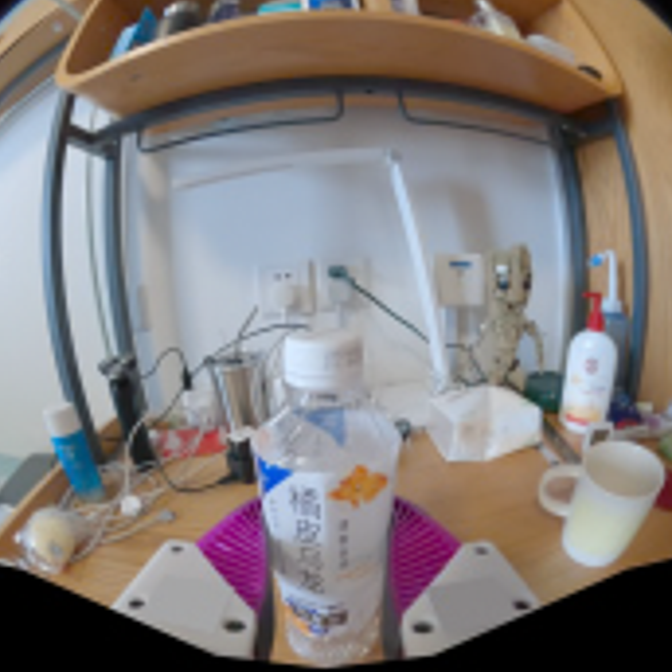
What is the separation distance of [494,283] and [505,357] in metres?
0.108

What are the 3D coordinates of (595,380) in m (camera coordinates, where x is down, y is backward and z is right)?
(0.052, -0.345, 0.341)

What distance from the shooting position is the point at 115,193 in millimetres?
463

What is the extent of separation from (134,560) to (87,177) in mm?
658

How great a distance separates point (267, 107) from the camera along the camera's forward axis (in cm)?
44.4

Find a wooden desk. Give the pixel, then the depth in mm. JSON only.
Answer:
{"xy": [474, 502], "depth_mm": 295}

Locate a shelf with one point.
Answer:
(326, 64)

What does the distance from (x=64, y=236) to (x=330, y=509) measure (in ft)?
2.374

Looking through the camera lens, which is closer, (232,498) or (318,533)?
(318,533)

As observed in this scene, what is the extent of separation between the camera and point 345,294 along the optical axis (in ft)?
1.781

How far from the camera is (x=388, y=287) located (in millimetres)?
549

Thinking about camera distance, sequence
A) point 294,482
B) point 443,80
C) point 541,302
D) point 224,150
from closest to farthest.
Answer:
point 294,482, point 443,80, point 224,150, point 541,302

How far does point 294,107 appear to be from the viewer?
1.525ft

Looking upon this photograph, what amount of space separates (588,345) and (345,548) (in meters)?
0.413

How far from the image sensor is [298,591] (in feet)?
0.346

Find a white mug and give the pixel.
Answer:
(611, 505)

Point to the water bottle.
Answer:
[334,509]

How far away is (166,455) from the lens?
421 millimetres

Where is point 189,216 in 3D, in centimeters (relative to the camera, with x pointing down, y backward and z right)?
(-20.4, -51.3, -24.4)

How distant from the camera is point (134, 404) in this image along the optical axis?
384 millimetres

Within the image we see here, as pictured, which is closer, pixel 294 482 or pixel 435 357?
pixel 294 482
